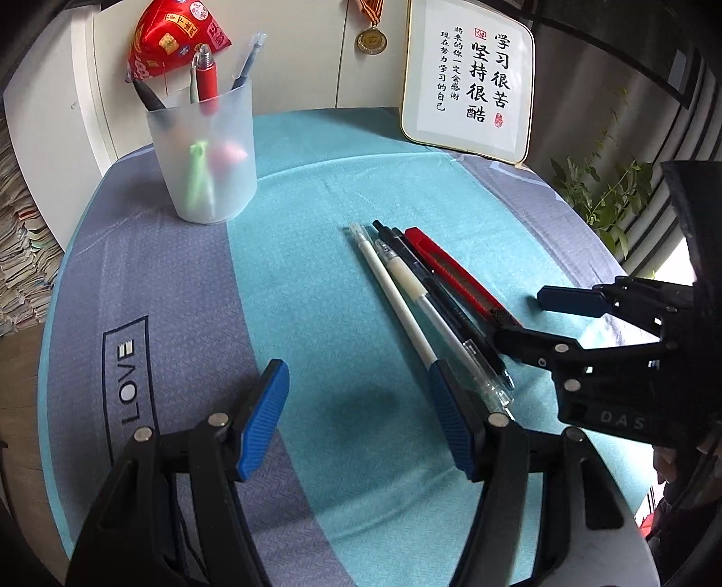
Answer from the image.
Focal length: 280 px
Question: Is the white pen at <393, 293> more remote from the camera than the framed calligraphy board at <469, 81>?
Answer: No

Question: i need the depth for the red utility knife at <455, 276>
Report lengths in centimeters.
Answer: It's roughly 17.2 centimetres from the lens.

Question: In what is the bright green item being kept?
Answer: The bright green item is in the translucent cup.

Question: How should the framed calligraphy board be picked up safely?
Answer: It should be held firmly by the edges of its frame so that the lettered surface is not touched.

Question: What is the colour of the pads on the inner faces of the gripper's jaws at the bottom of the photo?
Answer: Blue

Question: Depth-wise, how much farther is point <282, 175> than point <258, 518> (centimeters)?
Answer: Close to 13.9 centimetres.

